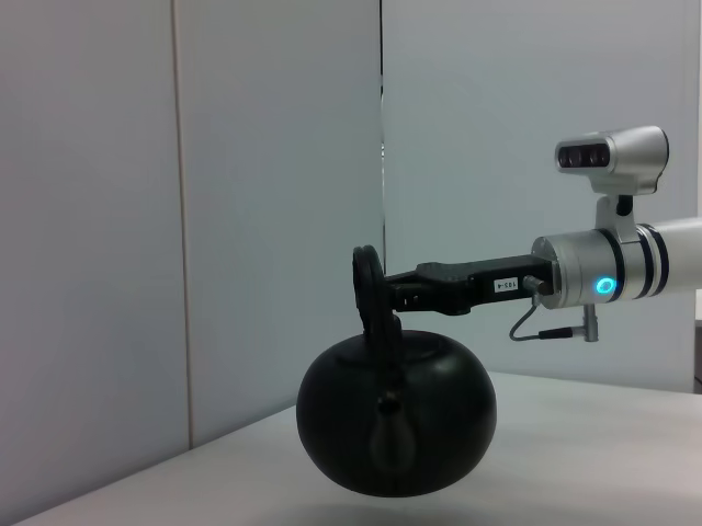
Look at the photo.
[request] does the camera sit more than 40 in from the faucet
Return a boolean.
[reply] faucet not found
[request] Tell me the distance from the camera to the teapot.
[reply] 15.6 in
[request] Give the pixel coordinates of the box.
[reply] not found
